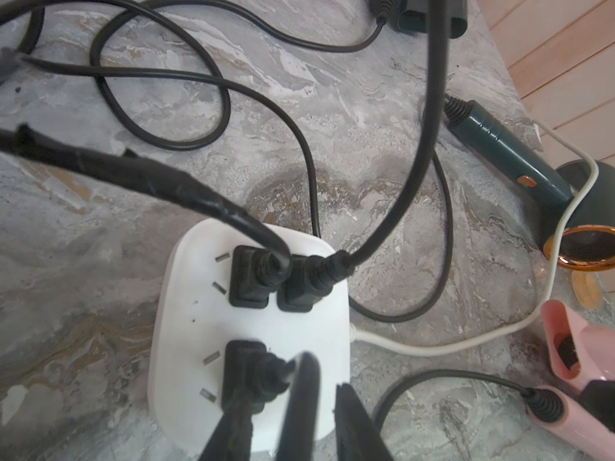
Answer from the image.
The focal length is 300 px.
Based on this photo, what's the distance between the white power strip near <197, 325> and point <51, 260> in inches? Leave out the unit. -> 2.9
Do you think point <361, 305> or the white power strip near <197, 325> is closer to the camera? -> white power strip near <197, 325>
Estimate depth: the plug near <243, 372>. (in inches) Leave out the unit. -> 4.7
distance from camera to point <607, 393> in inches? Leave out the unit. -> 5.8
